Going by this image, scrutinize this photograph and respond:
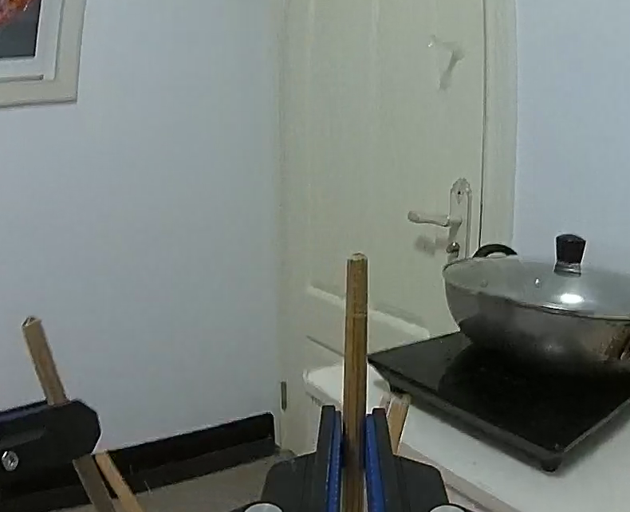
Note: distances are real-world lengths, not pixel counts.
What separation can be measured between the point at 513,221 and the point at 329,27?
850 millimetres

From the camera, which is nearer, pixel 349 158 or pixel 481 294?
pixel 481 294

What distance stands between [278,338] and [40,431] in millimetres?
1666

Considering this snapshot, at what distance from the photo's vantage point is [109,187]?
1453 millimetres

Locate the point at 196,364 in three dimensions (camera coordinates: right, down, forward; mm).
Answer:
(-423, 376, 1687)

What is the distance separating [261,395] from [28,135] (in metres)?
1.253

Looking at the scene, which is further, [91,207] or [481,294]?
[91,207]

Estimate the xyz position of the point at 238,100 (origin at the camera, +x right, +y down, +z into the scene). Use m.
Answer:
(-0.267, -0.536, 1.626)

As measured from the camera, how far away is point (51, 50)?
1.340 metres

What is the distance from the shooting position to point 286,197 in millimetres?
1648

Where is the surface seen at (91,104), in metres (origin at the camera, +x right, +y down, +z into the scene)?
(-0.699, -0.483, 1.382)

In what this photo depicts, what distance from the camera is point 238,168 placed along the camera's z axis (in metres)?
1.666

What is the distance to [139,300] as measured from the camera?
155.1 cm

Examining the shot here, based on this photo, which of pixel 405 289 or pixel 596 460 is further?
pixel 405 289

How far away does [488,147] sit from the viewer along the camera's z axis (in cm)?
92.7

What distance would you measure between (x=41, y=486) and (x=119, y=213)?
973mm

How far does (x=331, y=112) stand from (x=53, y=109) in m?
0.852

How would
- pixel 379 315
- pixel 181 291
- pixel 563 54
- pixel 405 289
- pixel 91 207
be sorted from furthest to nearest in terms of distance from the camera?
pixel 181 291, pixel 91 207, pixel 379 315, pixel 405 289, pixel 563 54

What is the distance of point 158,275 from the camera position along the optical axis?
1.576m

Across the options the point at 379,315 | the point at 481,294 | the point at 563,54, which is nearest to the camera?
the point at 481,294

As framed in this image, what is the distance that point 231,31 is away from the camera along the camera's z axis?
1570 mm

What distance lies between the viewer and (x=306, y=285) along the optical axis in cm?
158.6

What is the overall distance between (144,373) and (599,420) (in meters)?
1.486
